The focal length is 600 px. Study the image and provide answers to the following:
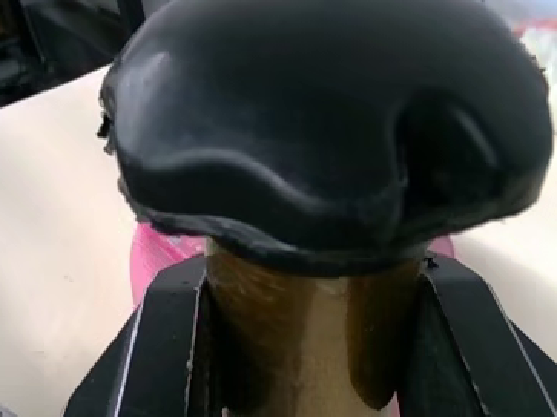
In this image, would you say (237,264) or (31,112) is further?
(31,112)

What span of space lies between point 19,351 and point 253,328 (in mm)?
396

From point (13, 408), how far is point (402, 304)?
375 mm

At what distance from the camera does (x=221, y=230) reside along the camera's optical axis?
0.201 ft

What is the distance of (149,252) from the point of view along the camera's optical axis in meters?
0.301

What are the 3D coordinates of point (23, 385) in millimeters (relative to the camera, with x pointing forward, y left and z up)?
(389, 172, -120)

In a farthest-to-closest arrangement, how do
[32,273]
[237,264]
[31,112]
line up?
1. [31,112]
2. [32,273]
3. [237,264]

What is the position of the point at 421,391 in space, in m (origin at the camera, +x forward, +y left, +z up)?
(0.076, -0.018, -0.023)

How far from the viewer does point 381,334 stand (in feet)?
0.243

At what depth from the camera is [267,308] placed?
69 mm

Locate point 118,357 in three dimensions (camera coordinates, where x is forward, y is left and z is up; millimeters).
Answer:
(65, 18, -17)

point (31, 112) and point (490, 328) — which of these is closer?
point (490, 328)

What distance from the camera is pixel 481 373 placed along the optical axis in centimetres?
6.4

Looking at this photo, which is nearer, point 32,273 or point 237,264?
point 237,264

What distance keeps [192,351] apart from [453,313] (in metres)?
0.031

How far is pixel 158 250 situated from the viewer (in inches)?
11.60

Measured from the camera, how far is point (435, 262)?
80 mm

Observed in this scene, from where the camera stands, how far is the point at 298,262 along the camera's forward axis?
6.2 cm

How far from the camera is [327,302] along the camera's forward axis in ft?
0.221

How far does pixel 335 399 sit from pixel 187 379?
2.4cm

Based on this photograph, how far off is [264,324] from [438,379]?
2.1 centimetres

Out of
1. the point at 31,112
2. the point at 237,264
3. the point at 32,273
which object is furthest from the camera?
the point at 31,112

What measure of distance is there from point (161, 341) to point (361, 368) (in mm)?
26
